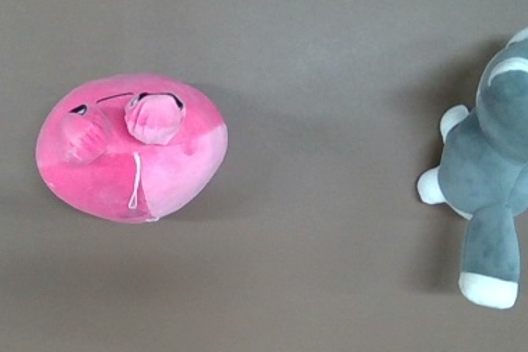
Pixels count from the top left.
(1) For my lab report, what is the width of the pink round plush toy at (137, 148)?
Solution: 0.162 m
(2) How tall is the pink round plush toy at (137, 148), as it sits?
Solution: 0.198 m
